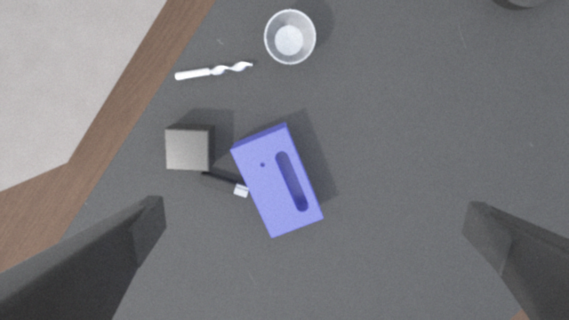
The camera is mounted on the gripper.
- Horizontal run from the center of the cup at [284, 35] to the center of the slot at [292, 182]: 139 millimetres
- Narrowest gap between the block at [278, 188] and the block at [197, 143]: 21 millimetres
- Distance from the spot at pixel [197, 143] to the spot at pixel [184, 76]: 71 millimetres
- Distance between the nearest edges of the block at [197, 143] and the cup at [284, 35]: 93 millimetres
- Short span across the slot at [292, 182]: 14 millimetres
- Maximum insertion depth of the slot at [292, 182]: 23 millimetres
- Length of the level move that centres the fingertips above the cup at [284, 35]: 78 millimetres
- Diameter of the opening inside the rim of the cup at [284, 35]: 44 millimetres
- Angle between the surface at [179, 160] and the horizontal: 0 deg
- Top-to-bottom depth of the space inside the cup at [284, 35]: 31 millimetres
